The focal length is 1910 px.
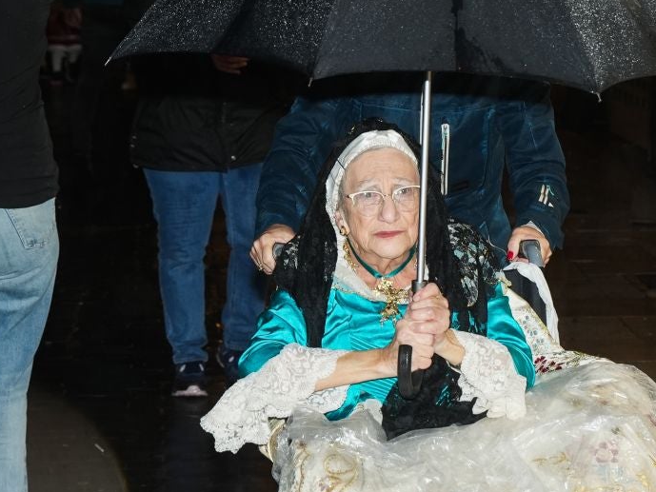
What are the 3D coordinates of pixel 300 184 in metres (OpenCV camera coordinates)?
(-0.07, -0.16, 4.97)

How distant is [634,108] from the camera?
596 inches

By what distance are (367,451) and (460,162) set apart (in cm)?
144

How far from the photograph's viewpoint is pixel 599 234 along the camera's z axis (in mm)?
11725

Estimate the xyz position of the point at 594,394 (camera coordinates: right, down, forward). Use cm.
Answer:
(58, 32, 411)

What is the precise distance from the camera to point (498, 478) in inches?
156

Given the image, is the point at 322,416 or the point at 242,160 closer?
the point at 322,416

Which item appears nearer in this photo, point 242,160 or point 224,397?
point 224,397

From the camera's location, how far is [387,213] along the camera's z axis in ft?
13.8

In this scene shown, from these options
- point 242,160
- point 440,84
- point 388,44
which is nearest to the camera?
point 388,44

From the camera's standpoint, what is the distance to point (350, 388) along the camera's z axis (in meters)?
4.31

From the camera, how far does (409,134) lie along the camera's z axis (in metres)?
5.15

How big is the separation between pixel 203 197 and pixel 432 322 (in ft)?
12.6

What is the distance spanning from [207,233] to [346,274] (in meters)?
3.58

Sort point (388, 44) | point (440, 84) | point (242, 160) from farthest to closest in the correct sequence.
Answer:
point (242, 160) > point (440, 84) > point (388, 44)

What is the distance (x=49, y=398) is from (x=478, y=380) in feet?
13.2

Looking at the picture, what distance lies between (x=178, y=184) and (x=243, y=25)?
11.7ft

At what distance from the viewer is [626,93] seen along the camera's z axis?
15.4 meters

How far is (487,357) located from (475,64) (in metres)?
0.68

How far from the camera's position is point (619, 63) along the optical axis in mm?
3900

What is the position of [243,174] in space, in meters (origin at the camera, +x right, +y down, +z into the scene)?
(-0.34, -0.29, 7.71)

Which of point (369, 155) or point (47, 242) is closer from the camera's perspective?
point (369, 155)

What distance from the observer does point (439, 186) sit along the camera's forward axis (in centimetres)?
440
